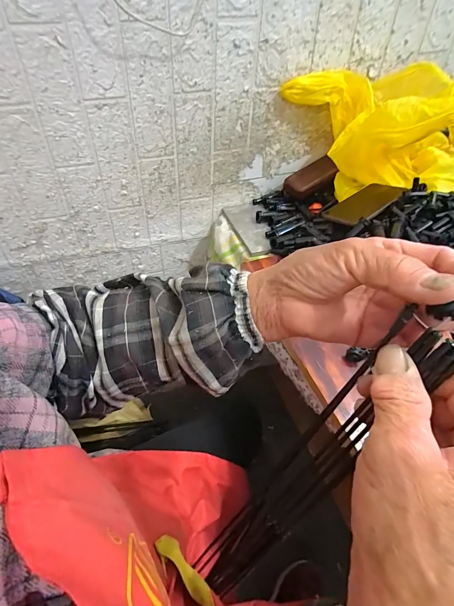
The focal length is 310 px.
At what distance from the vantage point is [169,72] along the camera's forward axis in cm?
53.1

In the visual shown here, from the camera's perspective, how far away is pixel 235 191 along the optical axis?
2.380ft

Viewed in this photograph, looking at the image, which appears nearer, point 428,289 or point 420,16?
point 428,289

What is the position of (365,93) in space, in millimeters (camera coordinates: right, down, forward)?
(259, -404, 626)

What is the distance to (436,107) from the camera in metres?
0.48

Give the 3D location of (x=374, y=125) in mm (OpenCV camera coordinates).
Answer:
(234, -287, 528)

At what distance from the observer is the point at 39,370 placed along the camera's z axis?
8.95 inches

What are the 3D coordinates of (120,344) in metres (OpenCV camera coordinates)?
(-0.091, 0.035, 0.252)

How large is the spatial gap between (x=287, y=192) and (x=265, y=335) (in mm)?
546

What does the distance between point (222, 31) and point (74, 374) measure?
1.928ft

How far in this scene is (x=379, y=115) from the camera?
0.52 meters

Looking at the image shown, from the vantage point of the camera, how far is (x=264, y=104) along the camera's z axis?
61.5cm

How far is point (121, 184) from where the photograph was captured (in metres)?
0.63

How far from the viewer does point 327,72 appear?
597 mm

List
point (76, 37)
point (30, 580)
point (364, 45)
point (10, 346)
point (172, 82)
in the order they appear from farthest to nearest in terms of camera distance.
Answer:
point (364, 45) > point (172, 82) > point (76, 37) > point (10, 346) > point (30, 580)

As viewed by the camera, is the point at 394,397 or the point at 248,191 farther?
the point at 248,191

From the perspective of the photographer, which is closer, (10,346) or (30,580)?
(30,580)

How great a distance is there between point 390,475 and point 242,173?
0.67 m

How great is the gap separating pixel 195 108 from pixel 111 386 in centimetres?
53.9

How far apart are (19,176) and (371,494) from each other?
0.70 metres

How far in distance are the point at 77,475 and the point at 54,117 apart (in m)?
0.58

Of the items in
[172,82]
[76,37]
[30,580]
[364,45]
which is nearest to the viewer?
[30,580]

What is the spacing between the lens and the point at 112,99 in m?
0.53
